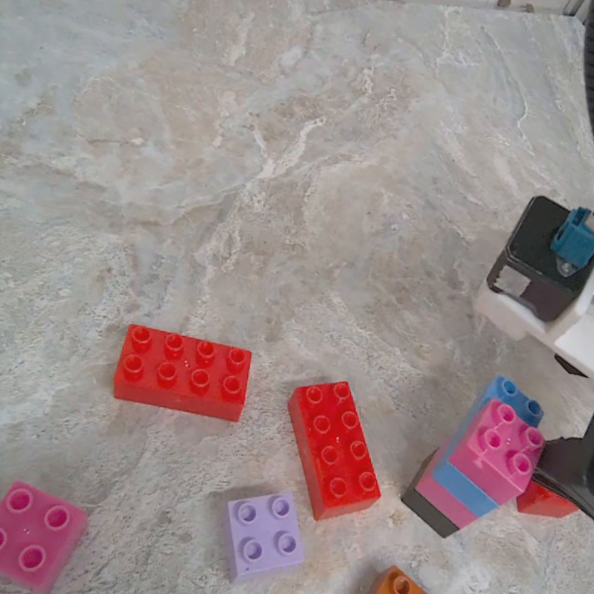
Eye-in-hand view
Q1. If the lilac brick at <265, 537> were moved halfway toward the pink brick at <22, 548>, would it then be left of the pink brick at <22, 548> in the camera's view?
A1. no

Q2. To pan the camera from the pink brick at <22, 548> toward the lilac brick at <265, 537>, which way should it not turn, right or left?
A2. left

